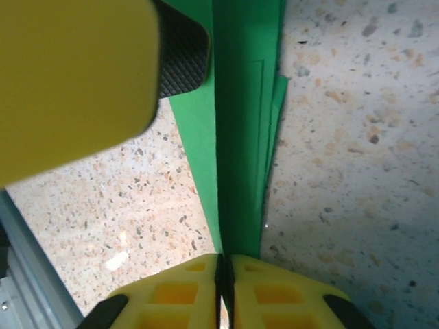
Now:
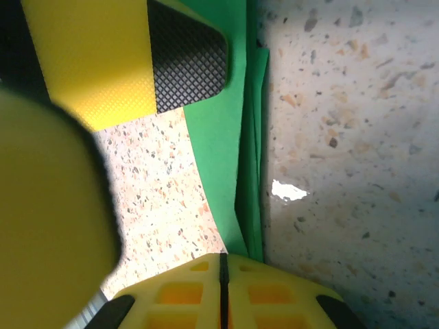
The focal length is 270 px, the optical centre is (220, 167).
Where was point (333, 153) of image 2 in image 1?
[373, 148]
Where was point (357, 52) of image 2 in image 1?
[412, 60]
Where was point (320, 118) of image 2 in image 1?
[365, 115]
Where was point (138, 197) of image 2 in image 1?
[137, 180]
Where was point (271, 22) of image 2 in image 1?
[328, 23]
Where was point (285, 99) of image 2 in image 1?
[331, 95]
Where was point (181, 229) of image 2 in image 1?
[184, 217]
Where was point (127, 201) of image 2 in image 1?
[121, 184]
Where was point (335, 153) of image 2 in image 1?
[374, 148]
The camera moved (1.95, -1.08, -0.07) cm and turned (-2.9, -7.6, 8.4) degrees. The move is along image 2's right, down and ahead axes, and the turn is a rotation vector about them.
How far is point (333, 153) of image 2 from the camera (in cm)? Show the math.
Same point in image 1: (373, 148)
Lens distortion: small
With the camera's turn undone = (373, 148) rotated by (2.9, 7.6, -8.4) degrees = (420, 105)
Shift in x = 420 - 333 = 87 px
Pixels from centre = 420 - 220 = 200 px
Depth = (focal length · move right - pixels from centre · move ahead) / shift = (270 · 1.95 - 200 · (-0.07)) / 87 = (526.5 - (-14)) / 87 = 540.5 / 87 = 6.2 cm
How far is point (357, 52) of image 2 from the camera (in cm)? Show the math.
Same point in image 1: (412, 60)
Lens distortion: small
With the camera's turn undone = (412, 60) rotated by (2.9, 7.6, -8.4) degrees = (456, -3)
Shift in x = 456 - 357 = 99 px
Pixels from centre = 456 - 220 = 236 px
Depth = (focal length · move right - pixels from centre · move ahead) / shift = (270 · 1.95 - 236 · (-0.07)) / 99 = (526.5 - (-16.52)) / 99 = 543.02 / 99 = 5.5 cm
